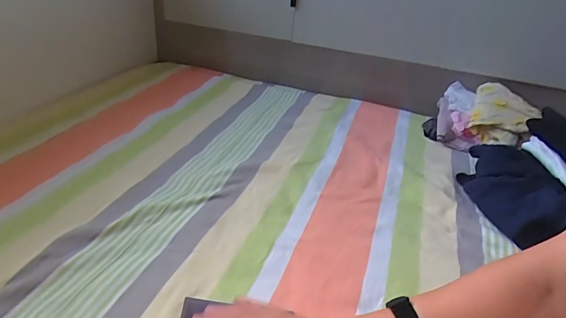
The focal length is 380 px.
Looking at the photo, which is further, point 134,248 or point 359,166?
point 359,166

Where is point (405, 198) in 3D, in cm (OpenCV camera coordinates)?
(24.2, 7.9, 75.4)

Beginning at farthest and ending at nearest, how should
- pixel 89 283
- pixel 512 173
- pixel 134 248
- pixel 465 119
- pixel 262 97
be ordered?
pixel 262 97, pixel 465 119, pixel 512 173, pixel 134 248, pixel 89 283

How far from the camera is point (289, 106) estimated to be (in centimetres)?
109.5

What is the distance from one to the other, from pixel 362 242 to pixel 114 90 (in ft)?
3.28

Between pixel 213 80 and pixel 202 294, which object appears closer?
pixel 202 294

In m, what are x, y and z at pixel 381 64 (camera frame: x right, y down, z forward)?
(0.296, -0.285, 1.150)

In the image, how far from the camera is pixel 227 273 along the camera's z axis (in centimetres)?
54.0

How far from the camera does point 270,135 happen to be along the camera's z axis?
0.94m

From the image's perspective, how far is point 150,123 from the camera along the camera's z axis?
91.0 cm

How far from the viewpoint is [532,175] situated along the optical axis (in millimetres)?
725

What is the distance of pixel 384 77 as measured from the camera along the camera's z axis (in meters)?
1.16

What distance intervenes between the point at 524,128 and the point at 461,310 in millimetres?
735

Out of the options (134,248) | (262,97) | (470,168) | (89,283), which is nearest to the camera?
(89,283)

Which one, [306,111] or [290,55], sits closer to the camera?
[306,111]

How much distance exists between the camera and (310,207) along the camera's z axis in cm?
71.7

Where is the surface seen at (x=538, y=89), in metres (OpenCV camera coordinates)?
(0.696, -0.190, 1.036)

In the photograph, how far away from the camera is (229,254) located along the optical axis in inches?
23.07

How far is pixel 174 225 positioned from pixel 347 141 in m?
0.49

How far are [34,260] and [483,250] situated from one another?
696 millimetres

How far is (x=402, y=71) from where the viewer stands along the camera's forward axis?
1.16 metres

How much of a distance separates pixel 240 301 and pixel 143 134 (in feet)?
1.73

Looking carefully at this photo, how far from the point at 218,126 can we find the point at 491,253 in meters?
0.64
